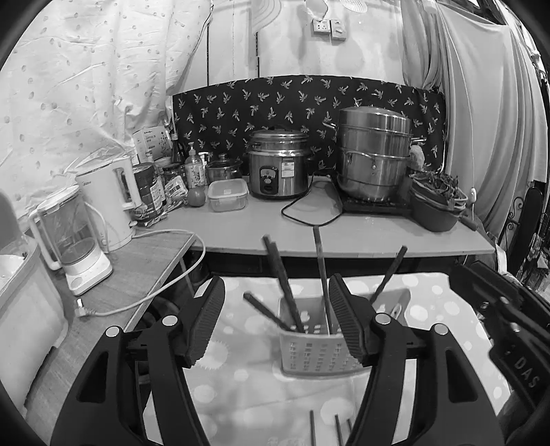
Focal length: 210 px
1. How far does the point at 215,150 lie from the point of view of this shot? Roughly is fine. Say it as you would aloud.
one hundred eight centimetres
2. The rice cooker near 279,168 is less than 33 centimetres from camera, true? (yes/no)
no
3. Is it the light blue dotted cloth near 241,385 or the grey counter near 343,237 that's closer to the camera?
the light blue dotted cloth
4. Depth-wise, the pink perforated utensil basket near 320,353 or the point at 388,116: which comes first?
the pink perforated utensil basket near 320,353
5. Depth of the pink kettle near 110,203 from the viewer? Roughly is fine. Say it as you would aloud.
forty-five centimetres
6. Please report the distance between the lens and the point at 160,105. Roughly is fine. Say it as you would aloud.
eighty-two centimetres
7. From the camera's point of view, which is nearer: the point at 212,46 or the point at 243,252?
the point at 243,252
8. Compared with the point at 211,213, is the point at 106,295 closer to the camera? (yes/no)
yes
